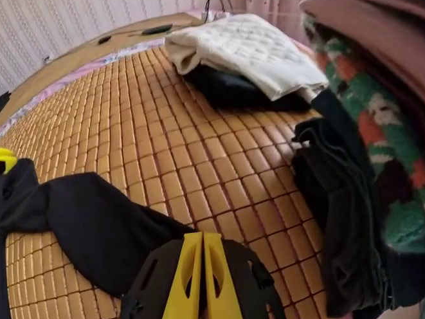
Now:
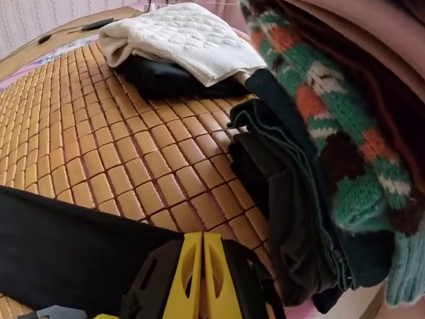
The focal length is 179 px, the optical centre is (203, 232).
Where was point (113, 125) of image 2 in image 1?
[184, 129]
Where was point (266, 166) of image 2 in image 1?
[327, 183]
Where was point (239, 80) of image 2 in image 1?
[302, 96]
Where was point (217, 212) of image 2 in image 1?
[277, 220]
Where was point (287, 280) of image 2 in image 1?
[334, 291]
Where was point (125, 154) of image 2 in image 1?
[196, 157]
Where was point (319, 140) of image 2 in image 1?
[377, 165]
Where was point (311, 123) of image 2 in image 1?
[371, 149]
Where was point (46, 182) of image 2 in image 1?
[119, 173]
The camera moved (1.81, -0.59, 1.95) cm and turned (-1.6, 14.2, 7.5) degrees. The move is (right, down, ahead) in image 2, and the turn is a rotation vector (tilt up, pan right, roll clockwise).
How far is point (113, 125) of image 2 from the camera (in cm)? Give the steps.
Same point in image 1: (184, 129)
Lens distortion: too large to triangulate
Estimated depth ≈ 21.6 cm
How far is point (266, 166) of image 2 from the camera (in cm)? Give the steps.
Same point in image 1: (327, 183)
Lens distortion: too large to triangulate
Estimated depth ≈ 17.5 cm
